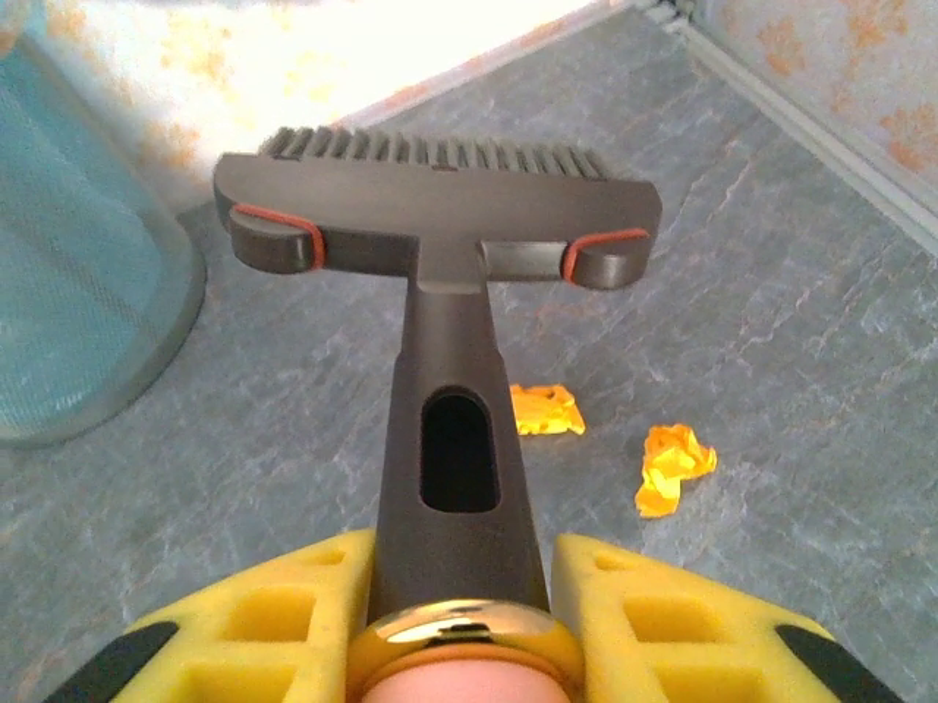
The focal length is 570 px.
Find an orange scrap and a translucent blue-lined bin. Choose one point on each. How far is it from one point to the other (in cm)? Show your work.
Orange scrap: at (545, 410), depth: about 30.0 cm
Translucent blue-lined bin: at (74, 293), depth: about 34.0 cm
Gap across the image: about 28.5 cm
Depth gap = 34.0 - 30.0 = 4.0 cm
Straight-line distance = sqrt(gap across the image^2 + depth gap^2) = sqrt(28.5^2 + 4.0^2) = 28.8 cm
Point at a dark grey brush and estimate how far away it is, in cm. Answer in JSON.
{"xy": [434, 205], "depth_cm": 16.9}
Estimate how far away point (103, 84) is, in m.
0.45
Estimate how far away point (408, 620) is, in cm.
6.5
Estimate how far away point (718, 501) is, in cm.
27.8
